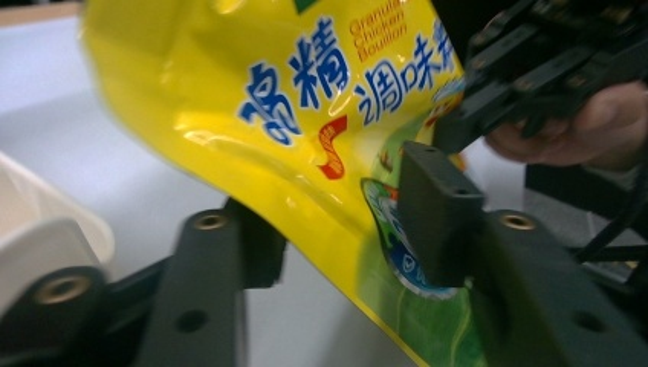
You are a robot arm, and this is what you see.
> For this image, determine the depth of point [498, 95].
Maybe 15.8 cm.
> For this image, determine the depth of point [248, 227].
Maybe 8.3 cm.
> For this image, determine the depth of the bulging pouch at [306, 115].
Maybe 11.2 cm.
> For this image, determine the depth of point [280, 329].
Maybe 16.7 cm.
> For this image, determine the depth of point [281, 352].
Maybe 16.0 cm.
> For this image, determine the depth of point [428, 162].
Maybe 9.3 cm.
